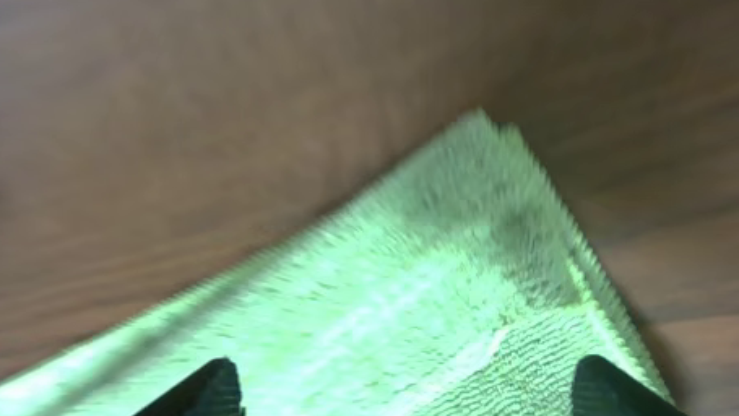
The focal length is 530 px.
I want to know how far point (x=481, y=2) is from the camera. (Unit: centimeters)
17.1
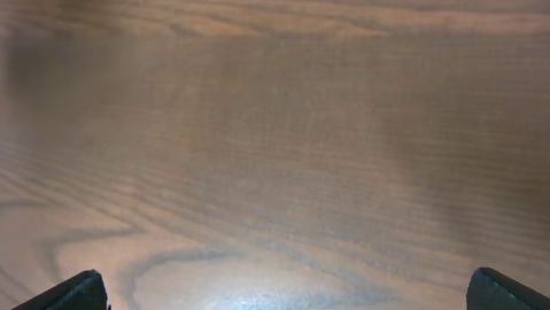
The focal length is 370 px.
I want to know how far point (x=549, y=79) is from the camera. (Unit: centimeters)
22.2
